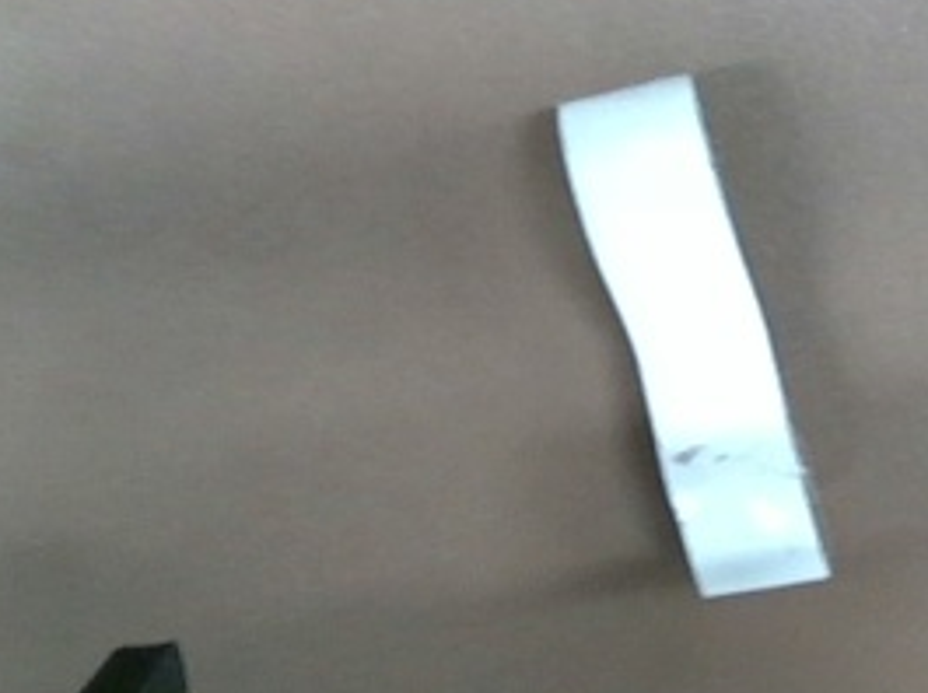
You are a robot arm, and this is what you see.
(1) If I'm looking through this camera, how far away is the white bar at x=691, y=348? Round it. Tell me briefly.
Solution: 7in.
(2) 2in wide hole, the white bar at x=691, y=348 pass or not
(Y/N)
Solution: Y
(3) What is the length of the white bar at x=691, y=348 at its widest or tallest, whichever is longer? Round it. Tell me briefly.
Solution: 3in.
